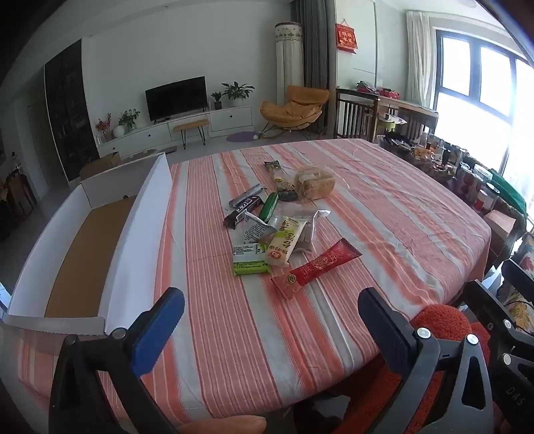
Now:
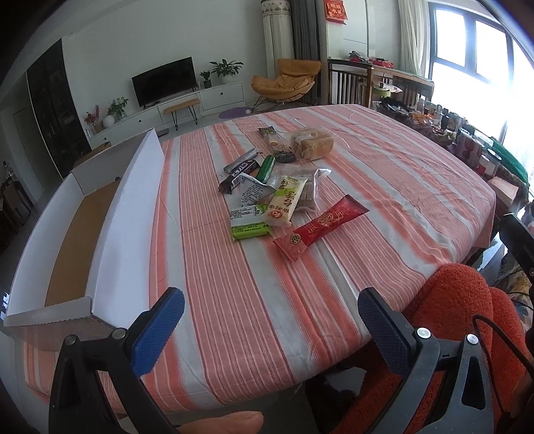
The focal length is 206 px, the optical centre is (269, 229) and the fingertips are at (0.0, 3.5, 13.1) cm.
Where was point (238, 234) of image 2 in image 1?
[239, 269]
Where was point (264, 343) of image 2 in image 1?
[257, 370]
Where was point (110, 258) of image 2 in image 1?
[121, 283]
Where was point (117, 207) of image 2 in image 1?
[128, 234]
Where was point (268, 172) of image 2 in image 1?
[271, 210]
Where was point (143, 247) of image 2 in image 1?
[149, 273]
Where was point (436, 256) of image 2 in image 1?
[422, 297]
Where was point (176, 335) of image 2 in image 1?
[176, 355]
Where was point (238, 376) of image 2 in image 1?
[232, 397]
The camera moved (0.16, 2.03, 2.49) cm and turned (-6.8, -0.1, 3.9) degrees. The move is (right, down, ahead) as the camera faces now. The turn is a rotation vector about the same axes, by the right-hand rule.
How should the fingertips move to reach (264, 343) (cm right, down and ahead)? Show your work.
In image 1: (257, 370)
Lens distortion: too large to triangulate
Estimated depth ≈ 18.6 cm
Right of the camera ≈ -0.5 cm
Down from the camera ≈ 11.6 cm
From the fingertips = (right, down, depth) - fingertips = (-0.5, 11.6, 18.6) - (0.0, 3.5, 13.1) = (-0.5, 8.1, 5.5) cm
Is that point where the fingertips would close? no
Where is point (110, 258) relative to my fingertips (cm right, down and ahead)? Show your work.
In image 1: (121, 283)
Lens distortion: too large to triangulate
Estimated depth ≈ 16.3 cm
Right of the camera ≈ -16.3 cm
Down from the camera ≈ 3.0 cm
From the fingertips = (right, down, depth) - fingertips = (-16.3, 3.0, 16.3) - (0.0, 3.5, 13.1) = (-16.3, -0.5, 3.2) cm
Is that point where the fingertips would close? no
